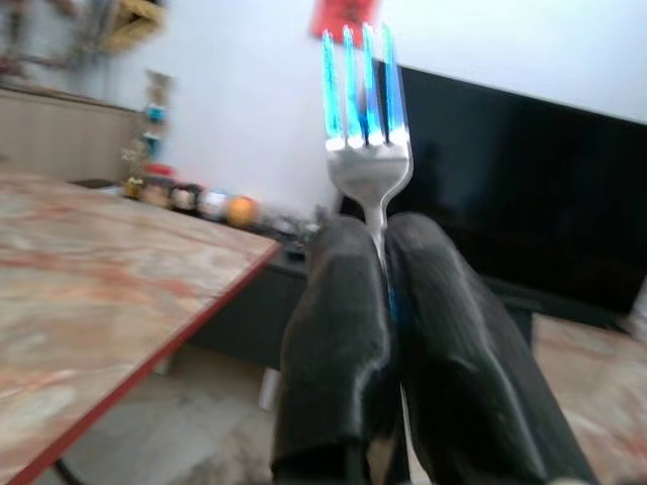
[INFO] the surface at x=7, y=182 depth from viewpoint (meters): 0.878
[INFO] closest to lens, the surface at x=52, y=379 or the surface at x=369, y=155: surface at x=369, y=155
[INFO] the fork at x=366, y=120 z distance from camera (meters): 0.122
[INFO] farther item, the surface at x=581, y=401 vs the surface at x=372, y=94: surface at x=581, y=401
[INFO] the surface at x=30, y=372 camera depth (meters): 0.321
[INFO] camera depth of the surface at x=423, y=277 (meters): 0.069
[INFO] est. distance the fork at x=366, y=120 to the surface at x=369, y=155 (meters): 0.012
